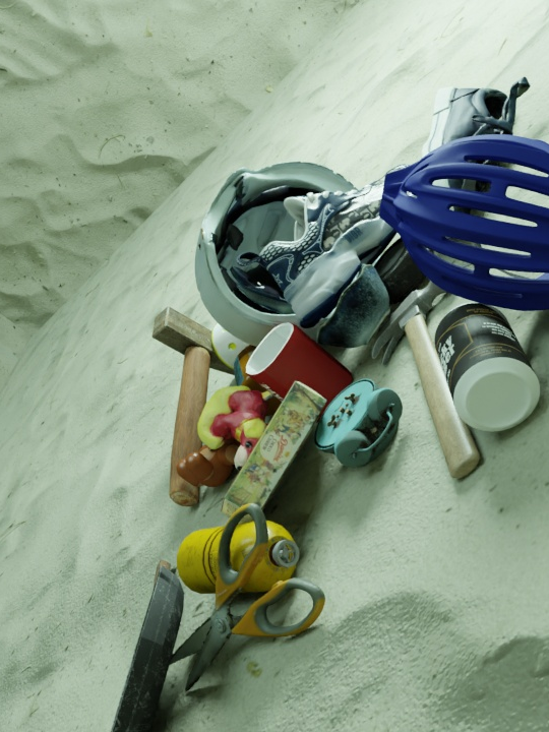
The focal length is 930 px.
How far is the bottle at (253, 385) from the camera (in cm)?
126.7
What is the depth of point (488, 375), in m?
0.785
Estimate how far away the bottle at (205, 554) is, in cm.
94.3
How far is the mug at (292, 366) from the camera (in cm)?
112.5
